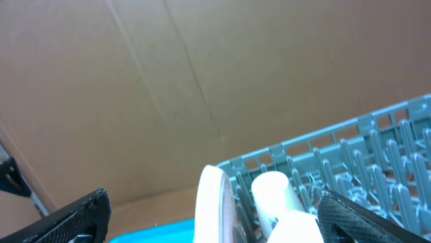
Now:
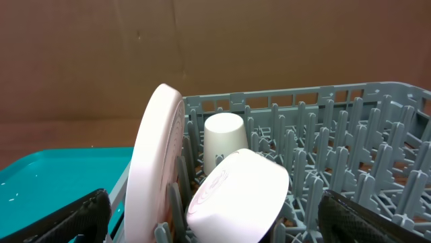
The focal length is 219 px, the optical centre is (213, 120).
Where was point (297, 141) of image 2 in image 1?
[352, 180]
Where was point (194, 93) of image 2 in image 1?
[235, 152]
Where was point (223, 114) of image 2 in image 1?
[268, 174]
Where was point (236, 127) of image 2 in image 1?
[283, 188]
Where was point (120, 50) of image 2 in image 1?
[164, 132]
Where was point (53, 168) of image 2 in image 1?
out of view
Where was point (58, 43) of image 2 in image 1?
[116, 139]
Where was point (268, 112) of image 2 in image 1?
[311, 157]
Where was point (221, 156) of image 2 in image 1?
[275, 220]
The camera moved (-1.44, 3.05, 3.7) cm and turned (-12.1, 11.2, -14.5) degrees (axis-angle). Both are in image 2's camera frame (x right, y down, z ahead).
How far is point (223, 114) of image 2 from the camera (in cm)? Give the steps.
In image 1: (268, 174)
Lens distortion: small
Corrected for the turn = (268, 174) rotated by (12.1, -11.2, 14.5) degrees = (215, 132)
Disparity in y = 132 - 114 = 18 px
Pixels from centre = 132 - 120 = 12 px
Depth = (focal length * move down - pixels from centre * move ahead) / disparity = (219 * 3.05 - 12 * 3.7) / 18 = (667.95 - 44.4) / 18 = 623.55 / 18 = 34.6 cm
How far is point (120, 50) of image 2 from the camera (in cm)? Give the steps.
In image 1: (164, 132)
Lens distortion: small
Corrected for the turn = (164, 132) rotated by (12.1, -11.2, 14.5) degrees = (120, 65)
Disparity in y = 65 - 50 = 15 px
Pixels from centre = 65 - 120 = -55 px
Depth = (focal length * move down - pixels from centre * move ahead) / disparity = (219 * 3.05 - (-55) * 3.7) / 15 = (667.95 - (-203.5)) / 15 = 871.45 / 15 = 58.1 cm
